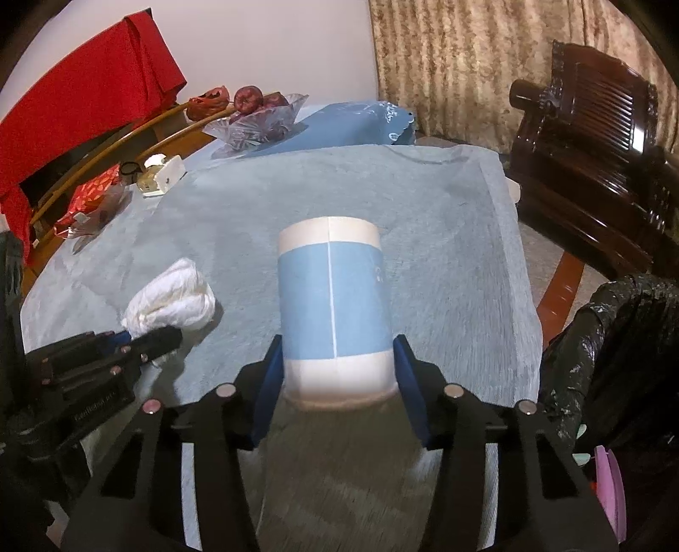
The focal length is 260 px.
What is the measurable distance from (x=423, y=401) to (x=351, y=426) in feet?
0.214

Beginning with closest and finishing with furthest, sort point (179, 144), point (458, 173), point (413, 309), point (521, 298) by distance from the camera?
point (521, 298) → point (413, 309) → point (458, 173) → point (179, 144)

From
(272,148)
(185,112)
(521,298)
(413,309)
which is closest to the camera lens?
(521,298)

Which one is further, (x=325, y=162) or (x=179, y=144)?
(x=179, y=144)

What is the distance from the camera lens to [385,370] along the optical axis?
99 millimetres

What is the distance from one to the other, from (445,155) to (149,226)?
46.0 centimetres

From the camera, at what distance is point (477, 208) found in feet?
0.632

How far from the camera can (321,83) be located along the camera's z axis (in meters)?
1.610

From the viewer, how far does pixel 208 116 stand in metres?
1.014

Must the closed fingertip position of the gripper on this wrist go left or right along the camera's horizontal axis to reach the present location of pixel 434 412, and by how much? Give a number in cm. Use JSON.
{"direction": "right", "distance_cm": 2.7}

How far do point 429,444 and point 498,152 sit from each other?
207.3cm

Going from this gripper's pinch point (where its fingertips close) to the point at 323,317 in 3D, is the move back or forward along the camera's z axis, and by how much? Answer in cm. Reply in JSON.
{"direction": "back", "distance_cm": 2.9}

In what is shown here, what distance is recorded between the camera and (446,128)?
170.3 centimetres

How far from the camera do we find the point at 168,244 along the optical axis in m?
0.286

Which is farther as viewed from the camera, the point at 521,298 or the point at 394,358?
the point at 521,298

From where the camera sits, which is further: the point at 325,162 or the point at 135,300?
the point at 325,162

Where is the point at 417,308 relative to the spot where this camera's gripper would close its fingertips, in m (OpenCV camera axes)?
(0.048, -0.017, 0.033)

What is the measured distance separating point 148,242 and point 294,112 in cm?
41.4

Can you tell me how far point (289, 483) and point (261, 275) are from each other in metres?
0.160

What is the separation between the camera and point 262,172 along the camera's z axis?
353mm

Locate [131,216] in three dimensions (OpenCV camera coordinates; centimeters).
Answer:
(-45.4, -13.4, 41.8)

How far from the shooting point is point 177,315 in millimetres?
139

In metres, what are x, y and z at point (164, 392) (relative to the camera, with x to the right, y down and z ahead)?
(-0.130, 0.085, 0.145)

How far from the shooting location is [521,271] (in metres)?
0.142

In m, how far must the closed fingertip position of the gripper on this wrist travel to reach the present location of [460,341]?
0.067

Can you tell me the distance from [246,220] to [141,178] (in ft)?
1.419

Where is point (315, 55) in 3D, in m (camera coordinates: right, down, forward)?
(-0.188, -1.678, 1.424)
